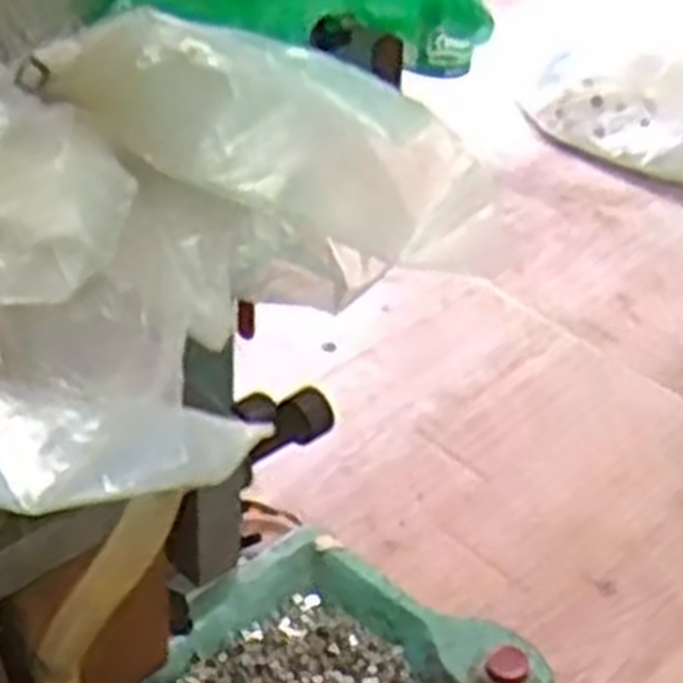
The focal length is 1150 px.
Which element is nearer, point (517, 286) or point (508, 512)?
point (508, 512)

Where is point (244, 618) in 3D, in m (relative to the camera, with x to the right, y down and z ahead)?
(-0.044, 0.124, 0.505)

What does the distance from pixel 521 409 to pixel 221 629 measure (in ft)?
1.005

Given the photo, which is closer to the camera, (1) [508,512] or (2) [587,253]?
(1) [508,512]

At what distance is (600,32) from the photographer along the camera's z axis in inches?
39.47

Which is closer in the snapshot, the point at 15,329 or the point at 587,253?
the point at 15,329

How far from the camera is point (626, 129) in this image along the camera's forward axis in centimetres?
98.2

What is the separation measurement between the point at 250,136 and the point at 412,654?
0.391 meters

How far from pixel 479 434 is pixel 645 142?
1.211 ft

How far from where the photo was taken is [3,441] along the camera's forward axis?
0.130m

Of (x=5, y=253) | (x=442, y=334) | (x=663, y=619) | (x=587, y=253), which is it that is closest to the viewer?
(x=5, y=253)

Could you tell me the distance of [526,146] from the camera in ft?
3.367

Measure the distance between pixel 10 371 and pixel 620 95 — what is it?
917 millimetres

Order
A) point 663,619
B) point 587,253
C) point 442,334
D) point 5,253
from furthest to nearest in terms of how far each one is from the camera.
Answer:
point 587,253
point 442,334
point 663,619
point 5,253

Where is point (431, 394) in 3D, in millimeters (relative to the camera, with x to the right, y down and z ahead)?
(58, 35, 746)

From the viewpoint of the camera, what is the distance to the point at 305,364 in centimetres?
76.6

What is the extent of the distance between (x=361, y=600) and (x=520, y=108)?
25.21 inches

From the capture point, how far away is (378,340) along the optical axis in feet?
2.569

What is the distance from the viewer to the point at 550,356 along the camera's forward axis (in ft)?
2.569

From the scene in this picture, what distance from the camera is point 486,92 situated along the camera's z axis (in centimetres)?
105.9

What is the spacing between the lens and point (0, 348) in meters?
0.137

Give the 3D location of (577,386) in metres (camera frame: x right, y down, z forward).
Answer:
(0.156, 0.030, 0.763)

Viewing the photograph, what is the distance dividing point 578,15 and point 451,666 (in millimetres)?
670
